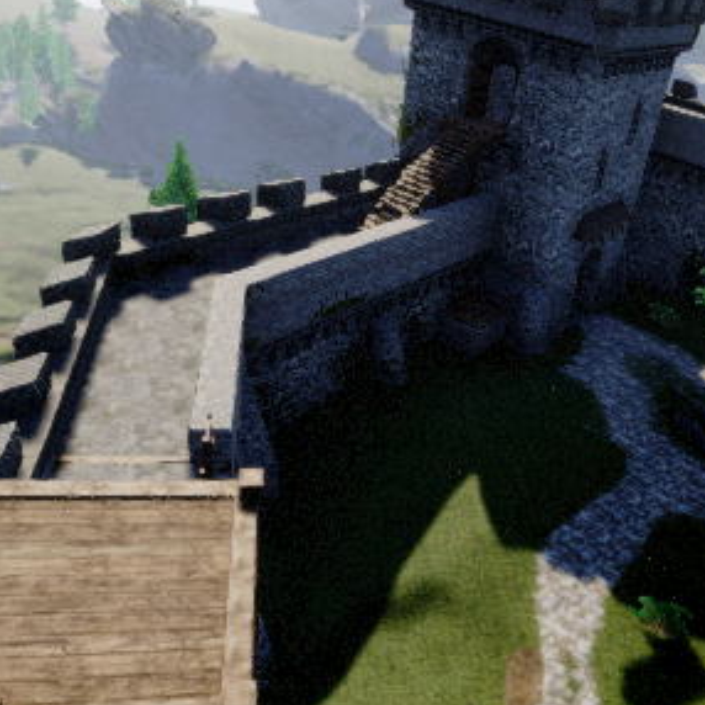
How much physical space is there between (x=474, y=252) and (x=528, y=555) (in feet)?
54.5

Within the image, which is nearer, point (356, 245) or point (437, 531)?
point (437, 531)

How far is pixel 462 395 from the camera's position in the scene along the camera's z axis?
34.7 m

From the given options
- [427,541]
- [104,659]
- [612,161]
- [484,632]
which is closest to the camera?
[104,659]

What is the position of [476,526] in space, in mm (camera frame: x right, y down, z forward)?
(4523, 6215, 27433)

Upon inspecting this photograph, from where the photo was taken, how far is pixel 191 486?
30.8ft

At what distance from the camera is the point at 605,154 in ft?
122

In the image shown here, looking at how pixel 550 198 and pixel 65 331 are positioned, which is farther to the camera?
pixel 550 198

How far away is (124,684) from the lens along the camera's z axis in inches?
280

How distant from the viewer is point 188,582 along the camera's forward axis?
322 inches

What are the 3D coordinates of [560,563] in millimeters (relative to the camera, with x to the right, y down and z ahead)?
(7115, 7158, 25627)

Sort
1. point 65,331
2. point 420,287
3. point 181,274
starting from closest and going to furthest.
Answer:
point 65,331 < point 181,274 < point 420,287

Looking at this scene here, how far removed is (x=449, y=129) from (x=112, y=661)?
3279 centimetres

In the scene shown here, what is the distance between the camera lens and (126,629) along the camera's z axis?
7634 millimetres

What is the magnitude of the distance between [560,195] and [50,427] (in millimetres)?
25280

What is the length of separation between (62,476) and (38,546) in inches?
449

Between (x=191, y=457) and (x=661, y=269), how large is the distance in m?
37.5

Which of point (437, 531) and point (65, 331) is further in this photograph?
point (437, 531)

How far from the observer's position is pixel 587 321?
42.7 meters

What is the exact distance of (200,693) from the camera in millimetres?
7064

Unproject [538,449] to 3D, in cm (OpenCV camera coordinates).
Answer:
(768, 399, 3124)

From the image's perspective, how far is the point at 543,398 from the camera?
114ft

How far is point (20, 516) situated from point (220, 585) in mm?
2336
